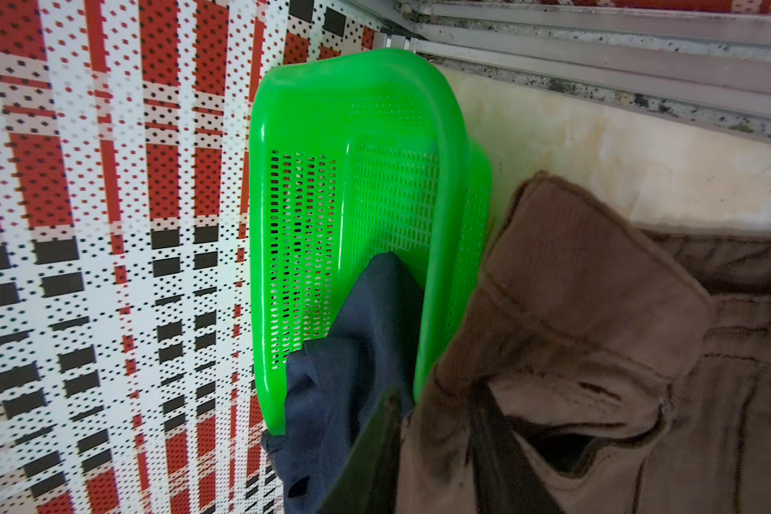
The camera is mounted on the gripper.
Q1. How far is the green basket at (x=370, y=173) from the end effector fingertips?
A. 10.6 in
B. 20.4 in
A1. A.

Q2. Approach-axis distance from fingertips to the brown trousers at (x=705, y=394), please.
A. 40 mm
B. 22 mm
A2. A.

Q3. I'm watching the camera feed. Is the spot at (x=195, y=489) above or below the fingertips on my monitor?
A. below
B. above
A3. A.

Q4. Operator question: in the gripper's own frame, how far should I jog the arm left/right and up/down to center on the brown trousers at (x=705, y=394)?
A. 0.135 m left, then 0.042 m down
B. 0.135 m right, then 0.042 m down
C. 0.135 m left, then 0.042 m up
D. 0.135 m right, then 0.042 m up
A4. B.

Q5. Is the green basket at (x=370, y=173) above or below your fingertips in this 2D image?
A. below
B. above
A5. B.

